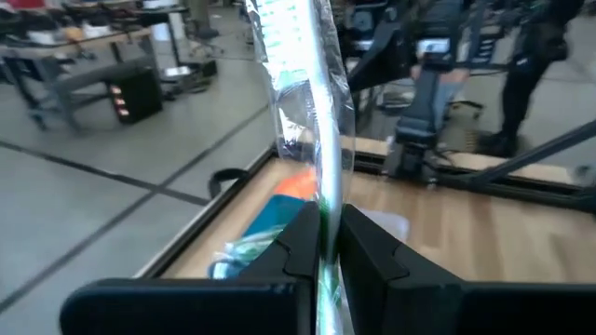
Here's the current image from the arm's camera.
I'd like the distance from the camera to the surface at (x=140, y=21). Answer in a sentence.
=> Measured from the camera, the surface at (x=140, y=21) is 3.62 m away.
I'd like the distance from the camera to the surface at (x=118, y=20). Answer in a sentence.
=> Measured from the camera, the surface at (x=118, y=20) is 3.43 m away.
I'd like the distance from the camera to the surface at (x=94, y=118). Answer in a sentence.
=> Measured from the camera, the surface at (x=94, y=118) is 3.43 m away.
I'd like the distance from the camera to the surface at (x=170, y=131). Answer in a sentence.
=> Measured from the camera, the surface at (x=170, y=131) is 3.12 m away.
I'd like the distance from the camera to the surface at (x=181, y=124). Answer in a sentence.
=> Measured from the camera, the surface at (x=181, y=124) is 3.27 m away.
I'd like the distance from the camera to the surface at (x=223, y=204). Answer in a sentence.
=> Measured from the camera, the surface at (x=223, y=204) is 0.67 m away.
